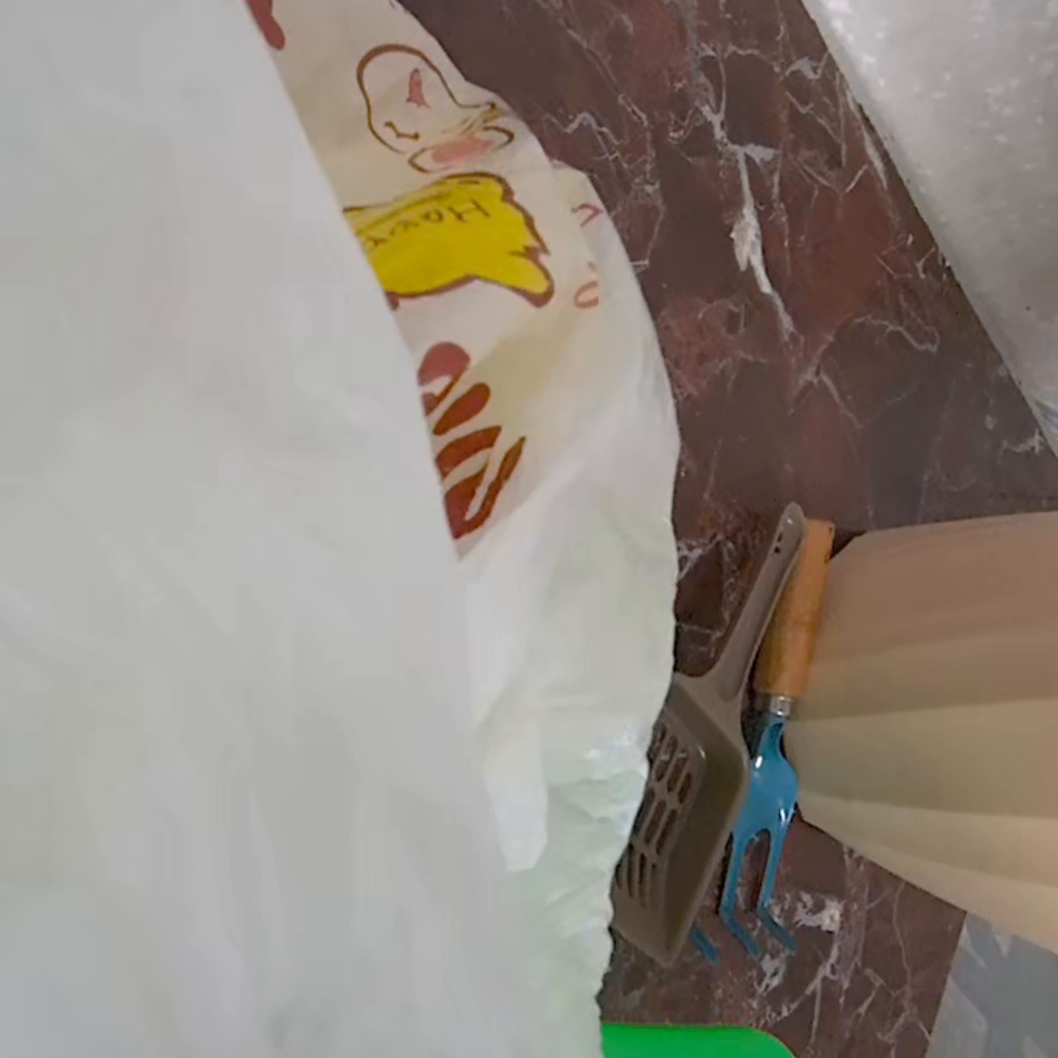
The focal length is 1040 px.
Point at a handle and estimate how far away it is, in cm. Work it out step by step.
Position in the image: (790, 649)
Edges: (776, 700), (821, 520)
Span in pixels = √((821 − 776)² + (700 − 520)²) = 186 px
Actual span ≈ 8.2 cm
Distance = focal length × actual span / span in pixels = 1040 × 8.2 / 186 = 45.8 cm
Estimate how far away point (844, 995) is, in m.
0.60
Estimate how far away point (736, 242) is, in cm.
45.6
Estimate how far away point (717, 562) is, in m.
0.47
